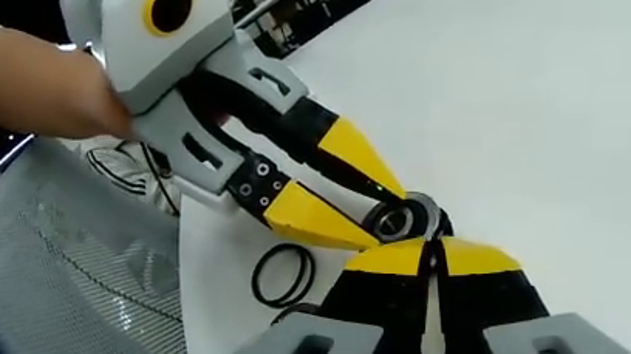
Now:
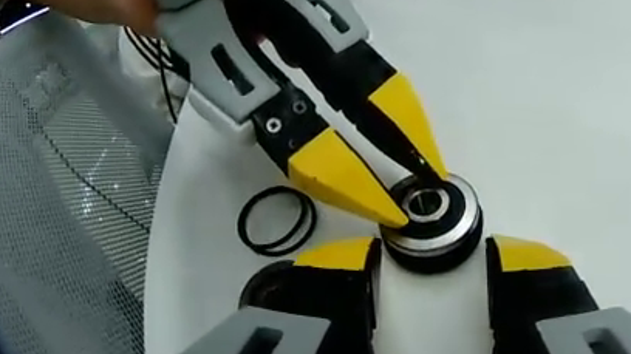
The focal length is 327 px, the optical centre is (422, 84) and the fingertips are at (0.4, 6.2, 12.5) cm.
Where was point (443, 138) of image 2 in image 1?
[395, 161]
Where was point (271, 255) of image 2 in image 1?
[284, 306]
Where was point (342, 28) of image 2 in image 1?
[284, 91]
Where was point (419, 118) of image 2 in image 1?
[367, 151]
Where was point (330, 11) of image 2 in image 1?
[271, 78]
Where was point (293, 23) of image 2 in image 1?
[243, 98]
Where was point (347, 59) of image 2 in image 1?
[294, 117]
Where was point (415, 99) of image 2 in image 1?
[360, 136]
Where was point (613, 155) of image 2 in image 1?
[562, 133]
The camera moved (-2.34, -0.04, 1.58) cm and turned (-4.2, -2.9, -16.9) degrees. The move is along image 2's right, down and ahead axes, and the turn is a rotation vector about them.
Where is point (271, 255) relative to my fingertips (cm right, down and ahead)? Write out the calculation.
In image 1: (284, 306)
Lens distortion: too large to triangulate
Depth ≈ 13.1 cm
Right of the camera ≈ -7.4 cm
Down from the camera ≈ 8.4 cm
From the fingertips = (right, down, depth) − fingertips = (-7.4, 8.4, 13.1) − (0.4, 6.2, 12.5) = (-7.8, 2.2, 0.6) cm
Between the fingers? no
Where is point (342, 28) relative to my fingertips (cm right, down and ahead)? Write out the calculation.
In image 1: (284, 91)
Lens distortion: too large to triangulate
Depth ≈ 14.5 cm
Right of the camera ≈ -3.7 cm
Down from the camera ≈ -2.5 cm
From the fingertips = (right, down, depth) − fingertips = (-3.7, -2.5, 14.5) − (0.4, 6.2, 12.5) = (-4.1, -8.7, 2.0) cm
Between the fingers? no
